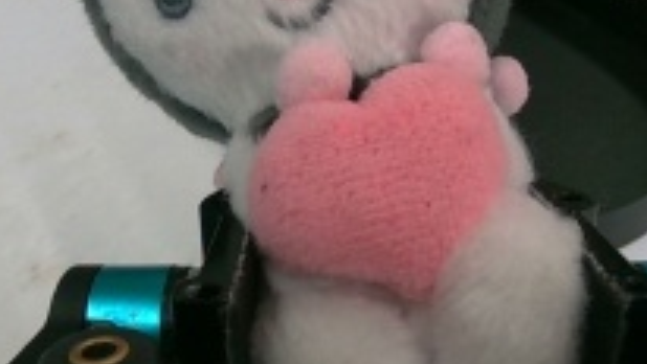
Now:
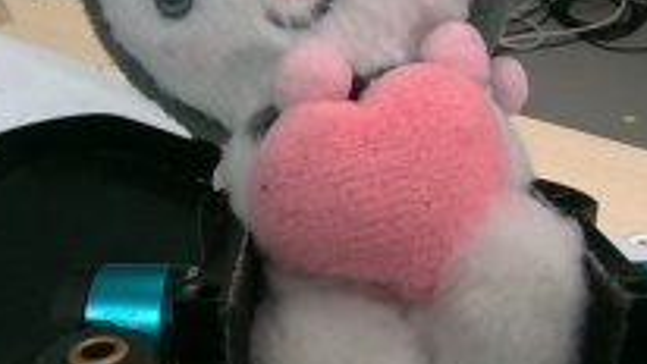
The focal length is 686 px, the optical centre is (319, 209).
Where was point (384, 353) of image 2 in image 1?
moved
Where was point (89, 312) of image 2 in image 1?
on the gripper
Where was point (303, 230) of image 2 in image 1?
moved
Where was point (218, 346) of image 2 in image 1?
on the gripper
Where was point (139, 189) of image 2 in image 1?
out of view
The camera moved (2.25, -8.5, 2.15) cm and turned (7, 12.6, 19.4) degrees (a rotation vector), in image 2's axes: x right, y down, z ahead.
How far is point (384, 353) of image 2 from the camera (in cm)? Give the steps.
In image 1: it moved, so can't triangulate
Estimated depth ≈ 8.3 cm
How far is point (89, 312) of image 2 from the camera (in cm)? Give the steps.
In image 1: it moves with the camera, so can't triangulate
Estimated depth ≈ 7.8 cm
